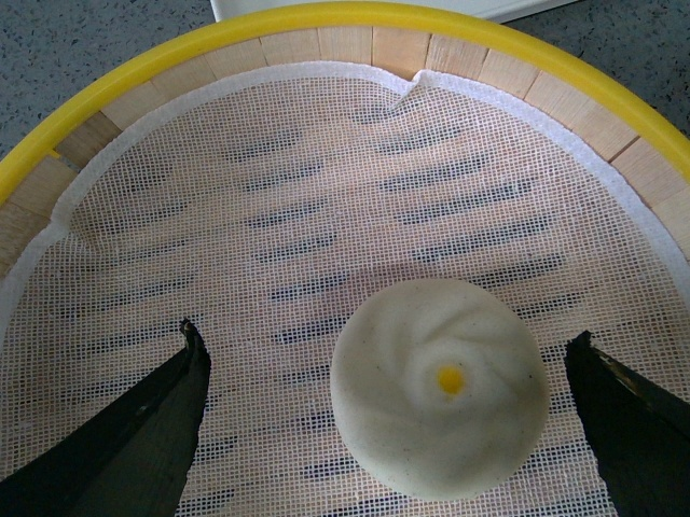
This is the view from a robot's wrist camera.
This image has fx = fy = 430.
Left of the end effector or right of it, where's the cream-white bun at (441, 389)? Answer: right
